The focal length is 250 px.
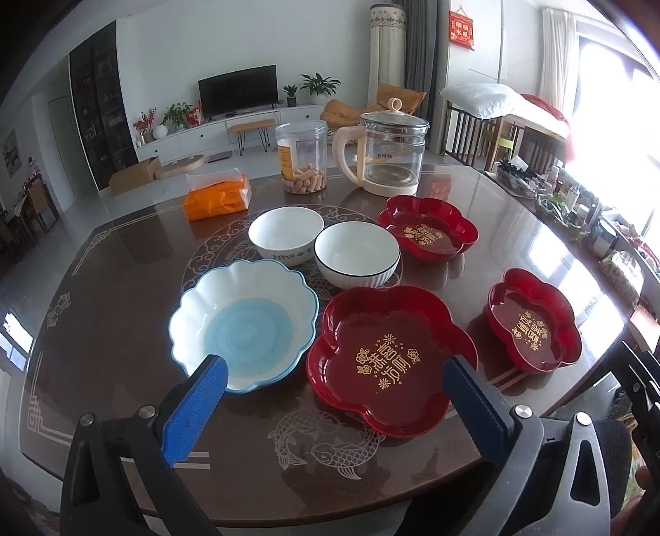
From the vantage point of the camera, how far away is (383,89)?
192.7 cm

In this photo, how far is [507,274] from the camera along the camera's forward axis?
31.8 cm

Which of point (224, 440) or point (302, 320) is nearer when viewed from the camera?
point (224, 440)

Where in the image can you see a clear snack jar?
(303, 159)

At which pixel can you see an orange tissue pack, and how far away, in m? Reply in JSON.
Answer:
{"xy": [219, 198], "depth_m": 0.477}

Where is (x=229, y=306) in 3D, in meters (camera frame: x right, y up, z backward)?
(-0.138, -0.030, -0.318)

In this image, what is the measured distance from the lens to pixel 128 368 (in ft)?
0.836

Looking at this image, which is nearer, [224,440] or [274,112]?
[224,440]

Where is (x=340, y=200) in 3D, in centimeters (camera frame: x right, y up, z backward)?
(1.4, 18.0, -52.9)

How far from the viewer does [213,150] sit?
7.575 feet

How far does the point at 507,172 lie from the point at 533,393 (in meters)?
0.893

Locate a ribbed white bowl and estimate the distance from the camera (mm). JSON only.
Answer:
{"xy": [357, 254], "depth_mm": 357}

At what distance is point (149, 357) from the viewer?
27.0 centimetres

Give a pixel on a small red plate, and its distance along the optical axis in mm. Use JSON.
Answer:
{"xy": [429, 233], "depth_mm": 436}

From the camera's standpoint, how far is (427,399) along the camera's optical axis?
0.780 feet

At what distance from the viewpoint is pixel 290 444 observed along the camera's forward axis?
215 mm

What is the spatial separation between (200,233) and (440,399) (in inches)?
19.60

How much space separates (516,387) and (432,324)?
145 millimetres

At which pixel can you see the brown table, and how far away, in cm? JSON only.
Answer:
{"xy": [124, 289], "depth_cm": 35.6}

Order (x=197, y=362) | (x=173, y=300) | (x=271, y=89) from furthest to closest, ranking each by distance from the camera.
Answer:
1. (x=271, y=89)
2. (x=173, y=300)
3. (x=197, y=362)

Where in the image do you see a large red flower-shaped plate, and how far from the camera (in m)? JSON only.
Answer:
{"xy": [388, 355], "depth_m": 0.278}

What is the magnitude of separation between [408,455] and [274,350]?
0.186 metres

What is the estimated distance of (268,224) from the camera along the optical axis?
0.389m
